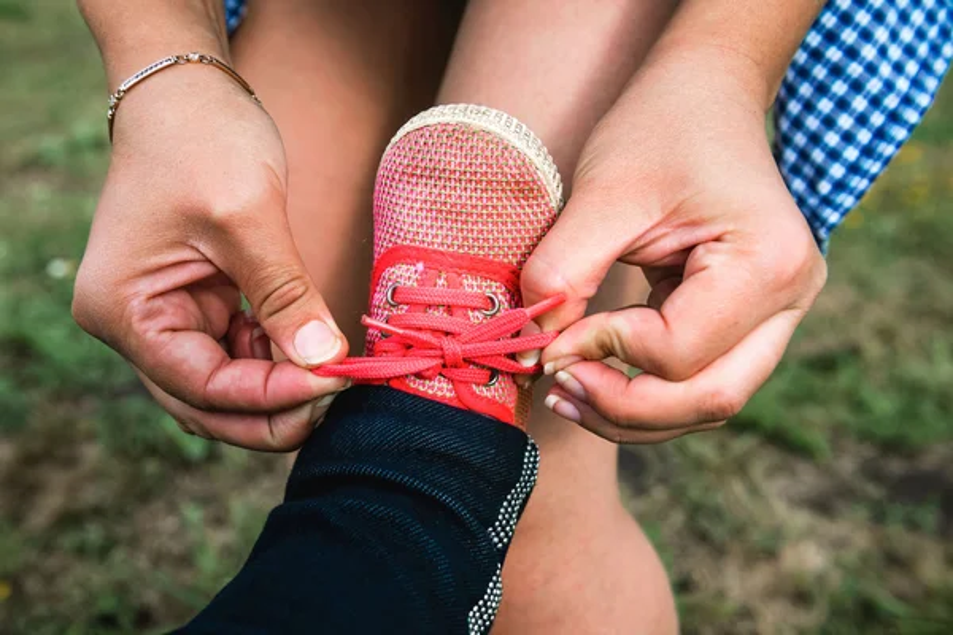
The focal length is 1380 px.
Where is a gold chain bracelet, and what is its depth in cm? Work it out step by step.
Pixel: (167, 65)
Edges: (110, 96), (231, 67)
Apparent size = sqrt((231 - 110)^2 + (96 - 67)^2) = 124 px
True size: about 4.7 cm
Distance = focal length * true size / apparent size = 1380 * 4.7 / 124 = 52.3 cm
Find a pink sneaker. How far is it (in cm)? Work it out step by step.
Pixel: (456, 261)
Edges: (440, 400), (475, 108)
Apparent size = sqrt((475 - 440)^2 + (400 - 108)^2) = 294 px
True size: about 10.6 cm
Distance = focal length * true size / apparent size = 1380 * 10.6 / 294 = 49.8 cm
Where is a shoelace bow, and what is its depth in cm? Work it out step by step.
Pixel: (447, 340)
Edges: (316, 369), (558, 334)
Apparent size = sqrt((558 - 316)^2 + (369 - 334)^2) = 245 px
True size: about 8.7 cm
Distance = focal length * true size / apparent size = 1380 * 8.7 / 245 = 49.0 cm
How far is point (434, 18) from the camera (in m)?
0.635
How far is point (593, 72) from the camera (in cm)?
53.1
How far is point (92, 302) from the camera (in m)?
0.507
